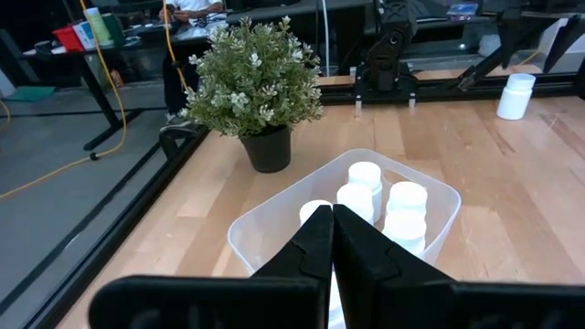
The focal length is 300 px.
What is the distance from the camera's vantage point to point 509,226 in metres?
0.34

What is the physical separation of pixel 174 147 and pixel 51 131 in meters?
3.04

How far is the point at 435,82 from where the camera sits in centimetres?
62.1

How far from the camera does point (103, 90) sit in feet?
8.94

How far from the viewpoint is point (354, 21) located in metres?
0.87

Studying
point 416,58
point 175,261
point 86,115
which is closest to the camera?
point 175,261

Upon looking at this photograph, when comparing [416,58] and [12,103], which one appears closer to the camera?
[416,58]

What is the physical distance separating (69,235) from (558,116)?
204.6 centimetres

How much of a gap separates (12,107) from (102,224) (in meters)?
3.12

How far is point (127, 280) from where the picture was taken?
3.6cm

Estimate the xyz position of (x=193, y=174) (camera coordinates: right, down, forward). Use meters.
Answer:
(-0.173, 0.011, 0.501)

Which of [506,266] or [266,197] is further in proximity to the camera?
[266,197]

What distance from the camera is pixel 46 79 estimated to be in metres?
3.52

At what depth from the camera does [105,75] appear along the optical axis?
276.9 cm

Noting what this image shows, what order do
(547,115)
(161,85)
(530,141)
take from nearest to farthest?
(530,141) < (547,115) < (161,85)

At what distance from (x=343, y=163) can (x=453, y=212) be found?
0.426 feet

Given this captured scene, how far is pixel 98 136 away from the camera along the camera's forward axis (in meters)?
2.52

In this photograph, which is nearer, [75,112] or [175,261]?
[175,261]

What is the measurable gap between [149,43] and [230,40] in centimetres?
180.1

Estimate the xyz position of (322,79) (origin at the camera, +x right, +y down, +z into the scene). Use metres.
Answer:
(0.069, -0.224, 0.757)

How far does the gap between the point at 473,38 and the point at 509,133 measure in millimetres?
544

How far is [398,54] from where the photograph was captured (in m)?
0.55

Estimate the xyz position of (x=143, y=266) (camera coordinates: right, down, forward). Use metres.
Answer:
(-0.183, 0.120, 0.355)
